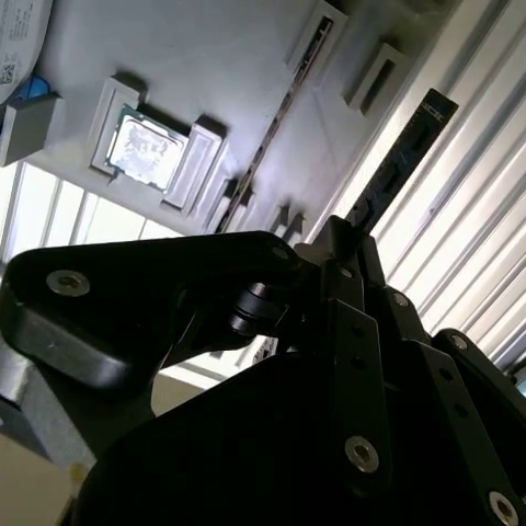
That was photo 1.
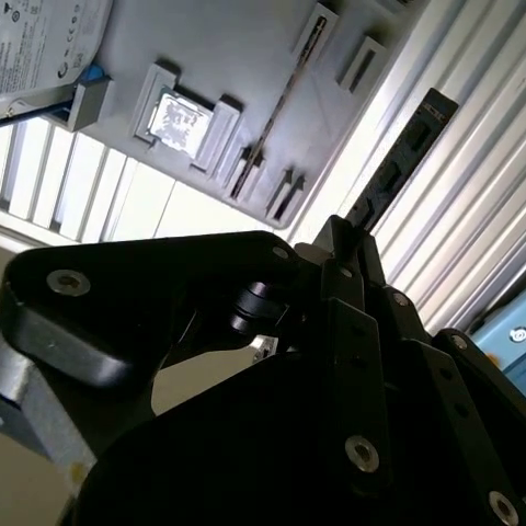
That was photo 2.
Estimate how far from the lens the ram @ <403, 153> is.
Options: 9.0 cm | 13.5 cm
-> 13.5 cm
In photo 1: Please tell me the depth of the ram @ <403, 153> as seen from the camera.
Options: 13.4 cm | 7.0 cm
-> 13.4 cm
